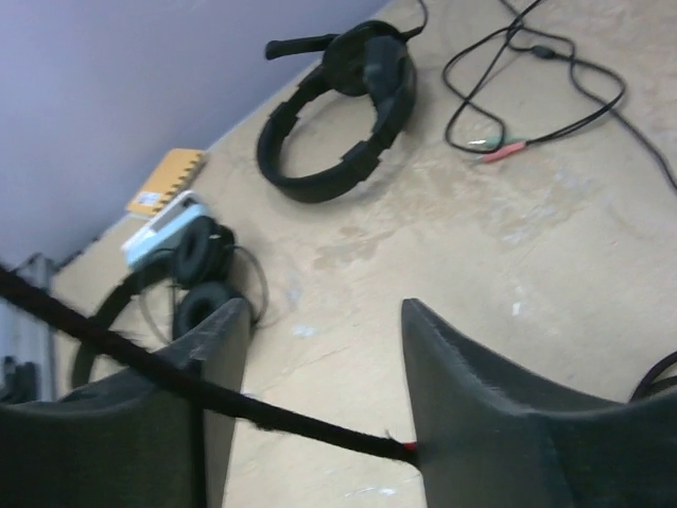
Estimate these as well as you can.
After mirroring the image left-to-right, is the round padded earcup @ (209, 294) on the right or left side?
right

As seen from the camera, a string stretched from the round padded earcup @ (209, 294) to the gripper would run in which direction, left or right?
right

